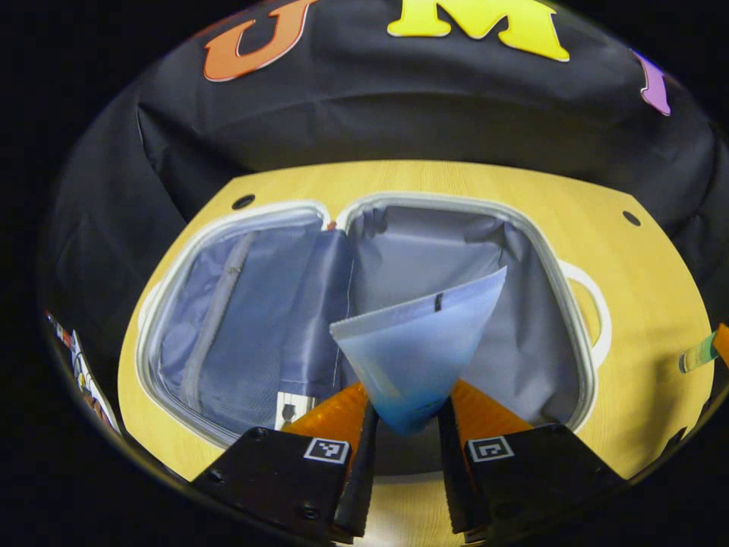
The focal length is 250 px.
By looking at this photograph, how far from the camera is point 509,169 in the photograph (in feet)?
1.298

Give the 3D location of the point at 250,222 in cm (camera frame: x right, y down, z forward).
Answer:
(-14.5, -7.1, 27.4)

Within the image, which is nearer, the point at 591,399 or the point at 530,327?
the point at 591,399

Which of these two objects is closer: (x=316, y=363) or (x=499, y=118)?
(x=316, y=363)

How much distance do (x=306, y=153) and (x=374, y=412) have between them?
1.793ft

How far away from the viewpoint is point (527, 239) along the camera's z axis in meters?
0.205

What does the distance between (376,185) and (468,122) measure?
23.2cm

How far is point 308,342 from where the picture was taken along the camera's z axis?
151 millimetres

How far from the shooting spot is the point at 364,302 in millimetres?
231

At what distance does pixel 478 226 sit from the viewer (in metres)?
0.246

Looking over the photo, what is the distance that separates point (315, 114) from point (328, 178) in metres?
0.169

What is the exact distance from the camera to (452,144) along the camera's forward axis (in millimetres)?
390

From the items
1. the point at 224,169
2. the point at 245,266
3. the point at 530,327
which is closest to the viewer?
the point at 530,327

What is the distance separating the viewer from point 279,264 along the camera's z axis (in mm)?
239

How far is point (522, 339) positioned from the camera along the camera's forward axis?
0.173 metres

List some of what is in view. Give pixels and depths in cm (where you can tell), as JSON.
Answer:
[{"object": "white suitcase", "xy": [557, 273], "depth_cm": 16.1}, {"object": "pale blue tube", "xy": [413, 349]}, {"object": "bottle", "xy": [705, 351]}]

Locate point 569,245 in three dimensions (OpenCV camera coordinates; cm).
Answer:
(29.1, -4.8, 25.1)

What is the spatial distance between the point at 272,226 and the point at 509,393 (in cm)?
31.8
